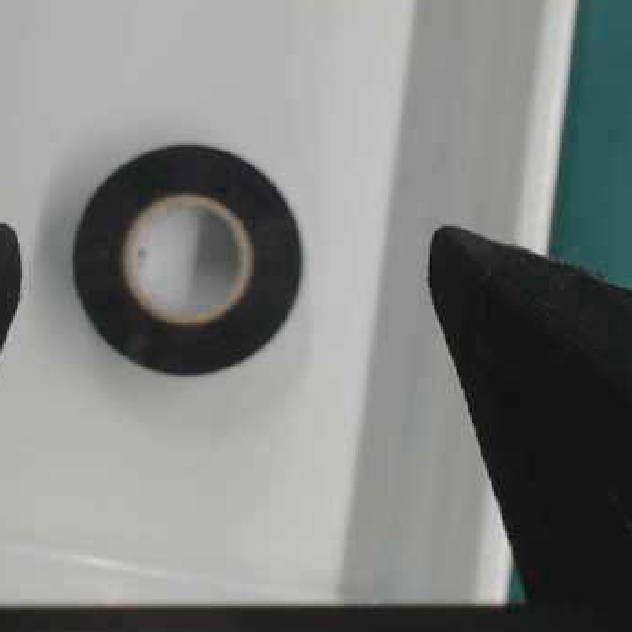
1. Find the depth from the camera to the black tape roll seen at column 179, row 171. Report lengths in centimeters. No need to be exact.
Estimated at 34 centimeters.
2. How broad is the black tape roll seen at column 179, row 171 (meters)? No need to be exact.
That'd be about 0.07 meters.
